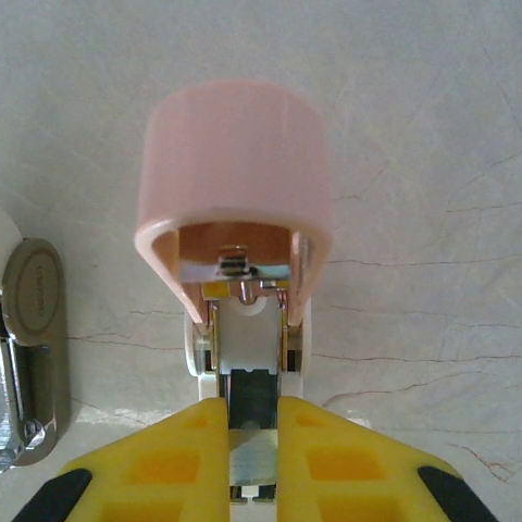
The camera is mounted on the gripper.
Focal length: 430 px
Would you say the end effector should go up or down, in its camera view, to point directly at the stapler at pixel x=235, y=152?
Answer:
up
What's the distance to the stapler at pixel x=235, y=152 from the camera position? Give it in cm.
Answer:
4.0cm
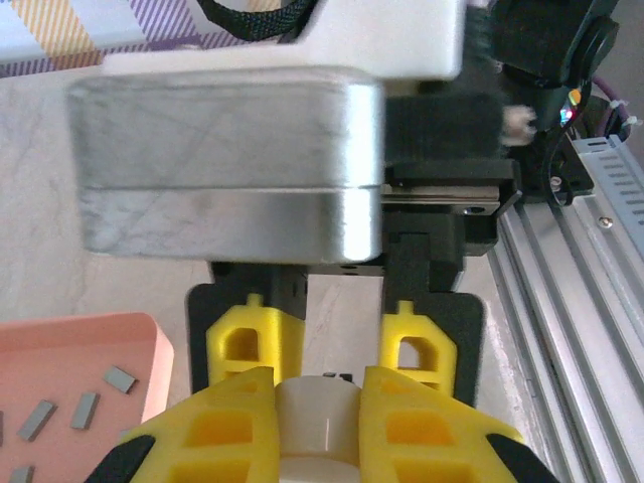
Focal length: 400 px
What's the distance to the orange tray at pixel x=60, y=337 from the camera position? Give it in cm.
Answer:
31.7cm
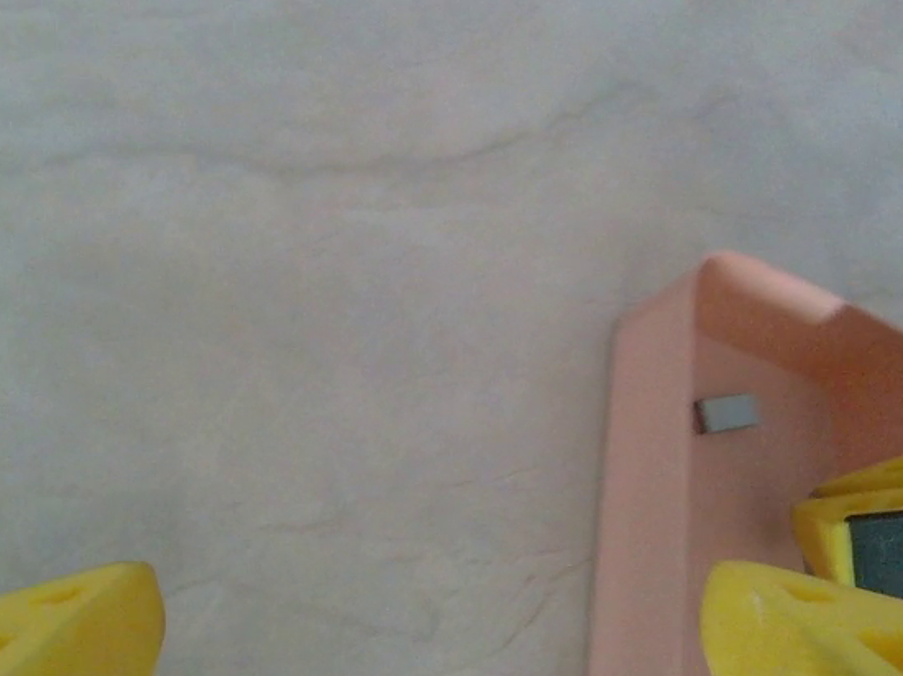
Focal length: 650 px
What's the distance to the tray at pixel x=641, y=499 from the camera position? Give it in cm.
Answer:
18.9cm
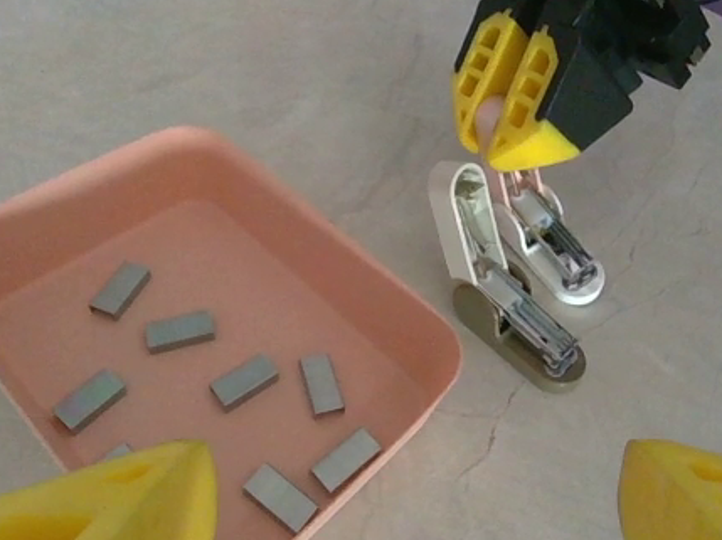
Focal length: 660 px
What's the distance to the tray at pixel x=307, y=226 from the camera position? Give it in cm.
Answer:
28.9cm
